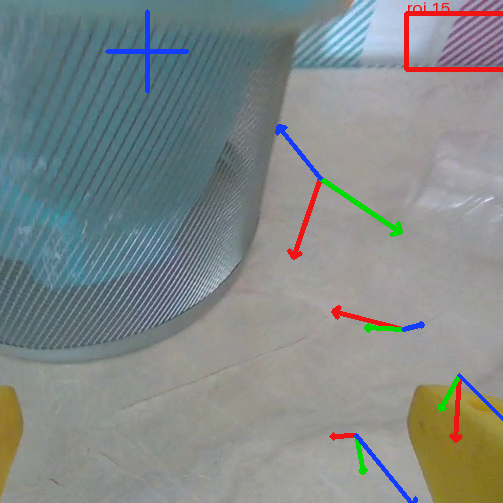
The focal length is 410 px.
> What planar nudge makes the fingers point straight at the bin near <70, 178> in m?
left 0.045 meters, then up 0.037 meters
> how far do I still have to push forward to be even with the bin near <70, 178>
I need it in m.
about 0.058 meters
